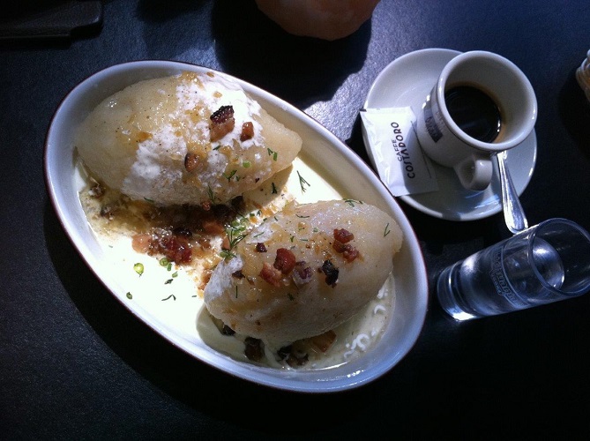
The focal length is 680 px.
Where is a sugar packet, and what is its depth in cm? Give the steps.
Pixel: (397, 151)
Edge pixels: (375, 108), (419, 192)
Apparent size = sqrt((419 - 375)**2 + (192 - 108)**2) = 95 px
Physical size ~ 6.3 cm
Depth = focal length * physical size / apparent size = 680 * 6.3 / 95 = 45.1 cm
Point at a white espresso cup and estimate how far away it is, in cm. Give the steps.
Pixel: (476, 115)
Edge pixels: (450, 167), (504, 59)
Apparent size = sqrt((504 - 450)**2 + (167 - 59)**2) = 121 px
Physical size ~ 7.8 cm
Depth = focal length * physical size / apparent size = 680 * 7.8 / 121 = 43.8 cm
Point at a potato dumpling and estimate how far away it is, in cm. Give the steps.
Pixel: (184, 141)
Edge pixels: (75, 139), (301, 143)
Apparent size = sqrt((301 - 75)**2 + (143 - 139)**2) = 226 px
Physical size ~ 13.5 cm
Depth = focal length * physical size / apparent size = 680 * 13.5 / 226 = 40.6 cm
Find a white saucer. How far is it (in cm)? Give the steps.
Pixel: (451, 193)
Edge pixels: (392, 61), (493, 213)
Apparent size = sqrt((493 - 392)**2 + (213 - 61)**2) = 182 px
Physical size ~ 12.6 cm
Depth = focal length * physical size / apparent size = 680 * 12.6 / 182 = 47.1 cm
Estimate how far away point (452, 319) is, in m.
0.465
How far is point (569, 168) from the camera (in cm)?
51.2
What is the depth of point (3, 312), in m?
0.420
